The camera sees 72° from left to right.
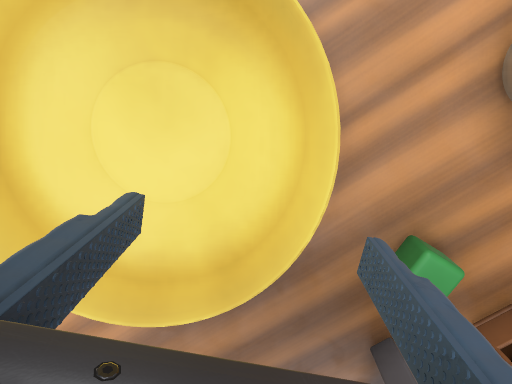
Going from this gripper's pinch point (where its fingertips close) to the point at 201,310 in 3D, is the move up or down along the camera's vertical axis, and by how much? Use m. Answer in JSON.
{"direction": "down", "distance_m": 0.060}

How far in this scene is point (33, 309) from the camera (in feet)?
0.34

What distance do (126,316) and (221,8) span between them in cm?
22.7

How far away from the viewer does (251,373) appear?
2.80 inches

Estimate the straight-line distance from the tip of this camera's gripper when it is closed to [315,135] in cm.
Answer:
8.2

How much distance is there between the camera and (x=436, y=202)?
305 mm

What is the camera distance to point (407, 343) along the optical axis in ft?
0.46

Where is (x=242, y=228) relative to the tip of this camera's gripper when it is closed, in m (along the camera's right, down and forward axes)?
(-0.010, 0.005, 0.081)

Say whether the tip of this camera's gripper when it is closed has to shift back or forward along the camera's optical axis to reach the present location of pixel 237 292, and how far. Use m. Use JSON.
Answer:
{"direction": "forward", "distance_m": 0.046}

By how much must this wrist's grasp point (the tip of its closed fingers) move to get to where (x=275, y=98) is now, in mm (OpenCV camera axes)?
(16, -94, 57)

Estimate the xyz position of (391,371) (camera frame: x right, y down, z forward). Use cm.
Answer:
(11.6, 15.3, 30.3)

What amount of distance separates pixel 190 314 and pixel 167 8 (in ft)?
0.71

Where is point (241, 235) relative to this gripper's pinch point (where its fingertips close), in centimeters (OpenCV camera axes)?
(-1.0, 1.0, 8.0)

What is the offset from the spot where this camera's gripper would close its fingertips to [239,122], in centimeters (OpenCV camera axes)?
(-1.2, -8.0, 7.4)

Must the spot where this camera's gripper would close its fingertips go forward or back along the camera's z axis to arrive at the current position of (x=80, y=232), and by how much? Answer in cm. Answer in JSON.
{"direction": "back", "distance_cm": 6.8}

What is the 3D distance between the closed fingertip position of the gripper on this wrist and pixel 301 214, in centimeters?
5.3

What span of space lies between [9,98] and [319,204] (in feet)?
0.77

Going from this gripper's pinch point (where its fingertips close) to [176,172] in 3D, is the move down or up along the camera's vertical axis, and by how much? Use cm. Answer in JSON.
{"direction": "up", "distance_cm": 4.1}

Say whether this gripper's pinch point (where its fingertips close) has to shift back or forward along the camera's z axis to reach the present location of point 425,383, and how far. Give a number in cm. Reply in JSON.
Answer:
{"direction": "back", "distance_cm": 8.2}

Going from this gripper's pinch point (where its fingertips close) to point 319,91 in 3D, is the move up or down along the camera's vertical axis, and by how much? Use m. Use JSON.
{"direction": "up", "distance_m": 0.088}
